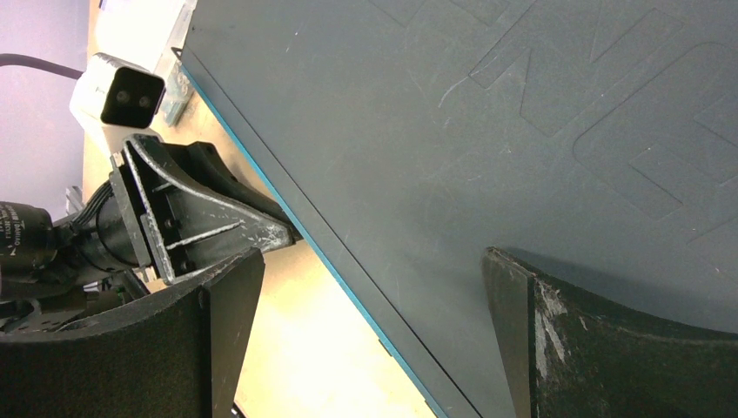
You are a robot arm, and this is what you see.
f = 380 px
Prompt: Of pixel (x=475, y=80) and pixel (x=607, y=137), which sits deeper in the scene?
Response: pixel (x=475, y=80)

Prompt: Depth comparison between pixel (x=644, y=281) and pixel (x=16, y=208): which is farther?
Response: pixel (x=16, y=208)

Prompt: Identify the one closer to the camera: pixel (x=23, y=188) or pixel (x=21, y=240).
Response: pixel (x=21, y=240)

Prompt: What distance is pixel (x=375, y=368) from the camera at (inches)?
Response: roughly 10.0 in

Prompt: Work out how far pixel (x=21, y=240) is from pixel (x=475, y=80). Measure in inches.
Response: roughly 11.5 in

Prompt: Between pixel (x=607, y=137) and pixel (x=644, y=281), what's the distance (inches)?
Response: roughly 2.1 in

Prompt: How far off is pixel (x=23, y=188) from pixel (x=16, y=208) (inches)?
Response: roughly 17.3 in

